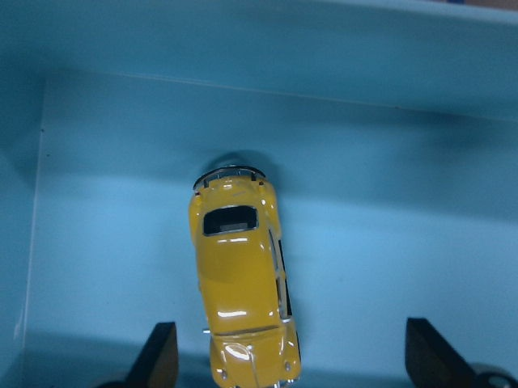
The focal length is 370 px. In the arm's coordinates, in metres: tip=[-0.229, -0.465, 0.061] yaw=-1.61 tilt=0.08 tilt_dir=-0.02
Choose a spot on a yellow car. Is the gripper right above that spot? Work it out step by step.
Yellow car: at (232, 209)
Where the gripper would land: (285, 311)
Error right in the picture ~ -0.025 m
Error up in the picture ~ 0.052 m
Picture right, in the arm's axes = (cos(yaw), sin(yaw)) = (cos(-1.61), sin(-1.61)) = (-0.039, -0.999)
Picture up, in the arm's axes = (-sin(yaw), cos(yaw)) = (0.999, -0.039)
Move = error right * picture right + error up * picture up = -0.025 * (-0.039, -0.999) + 0.052 * (0.999, -0.039) = (0.053, 0.023) m
Goal = tip + move = (-0.229, -0.465) + (0.053, 0.023) = (-0.176, -0.442) m
Distance to move = sqrt(0.053**2 + 0.023**2) = 0.058 m
Lined up (within 0.02 m)? 0.058 >= 0.02, so no
